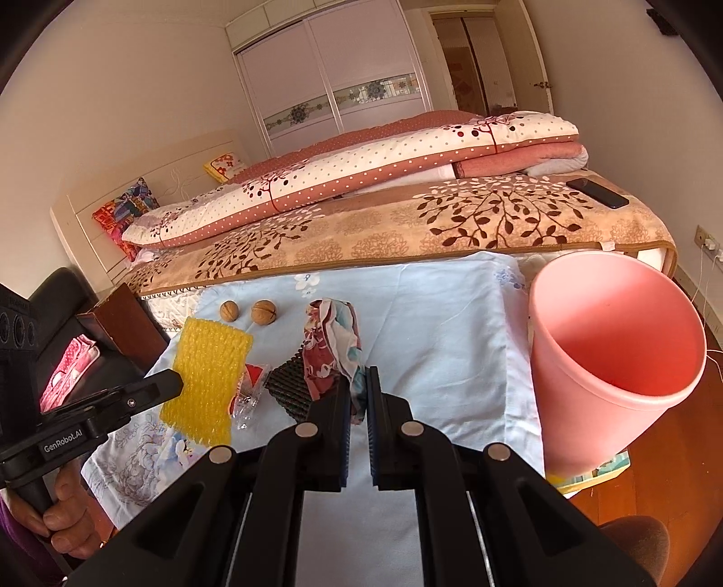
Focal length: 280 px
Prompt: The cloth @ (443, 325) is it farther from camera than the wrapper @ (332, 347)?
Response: yes

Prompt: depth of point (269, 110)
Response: 2282 mm

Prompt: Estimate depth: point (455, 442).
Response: 182 mm

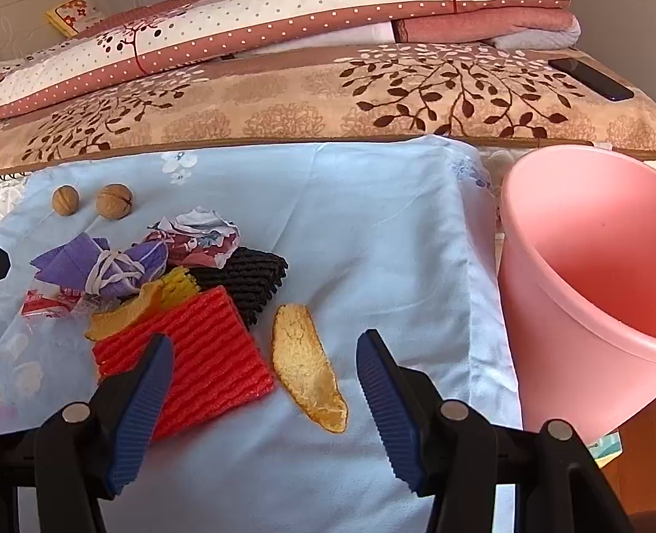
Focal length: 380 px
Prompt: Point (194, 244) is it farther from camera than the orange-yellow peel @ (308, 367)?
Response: yes

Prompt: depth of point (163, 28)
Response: 582 mm

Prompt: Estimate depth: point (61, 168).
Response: 399 mm

